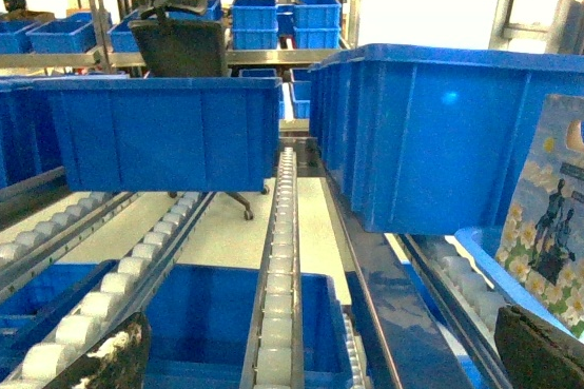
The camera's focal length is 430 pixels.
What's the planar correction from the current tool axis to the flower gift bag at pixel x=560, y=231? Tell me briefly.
Go 173 mm right and 77 mm down.
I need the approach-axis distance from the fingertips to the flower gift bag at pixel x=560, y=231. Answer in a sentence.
Along the tool axis, the flower gift bag at pixel x=560, y=231 sits beyond the tool tip by 171 mm.
